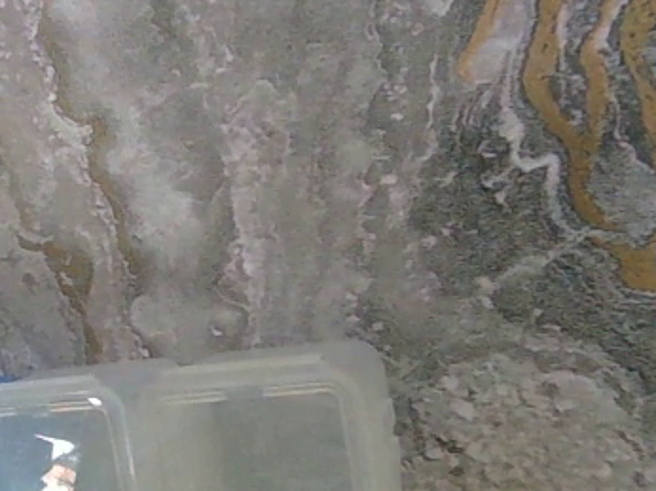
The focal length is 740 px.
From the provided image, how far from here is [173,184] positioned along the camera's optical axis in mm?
107

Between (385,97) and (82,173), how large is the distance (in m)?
0.05

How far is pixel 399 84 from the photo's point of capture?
3.91 inches

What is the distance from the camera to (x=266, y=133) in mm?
103

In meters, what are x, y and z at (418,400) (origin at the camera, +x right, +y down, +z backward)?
(0.012, 0.021, -0.101)

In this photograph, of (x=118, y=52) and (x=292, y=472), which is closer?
(x=292, y=472)

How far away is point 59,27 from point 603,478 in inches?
3.88

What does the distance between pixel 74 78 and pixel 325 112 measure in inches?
1.54

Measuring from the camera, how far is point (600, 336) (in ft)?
0.32

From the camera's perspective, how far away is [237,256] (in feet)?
0.35

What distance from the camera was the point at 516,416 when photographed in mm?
99

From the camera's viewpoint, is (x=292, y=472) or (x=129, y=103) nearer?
(x=292, y=472)

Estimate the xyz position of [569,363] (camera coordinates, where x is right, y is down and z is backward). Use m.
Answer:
(0.030, 0.015, -0.097)

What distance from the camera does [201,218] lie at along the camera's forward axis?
10.6 centimetres

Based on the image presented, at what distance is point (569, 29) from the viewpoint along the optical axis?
0.10 meters

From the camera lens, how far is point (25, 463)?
3.56 inches

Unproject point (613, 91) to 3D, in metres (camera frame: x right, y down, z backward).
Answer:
(0.034, -0.018, -0.094)

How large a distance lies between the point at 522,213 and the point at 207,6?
51mm
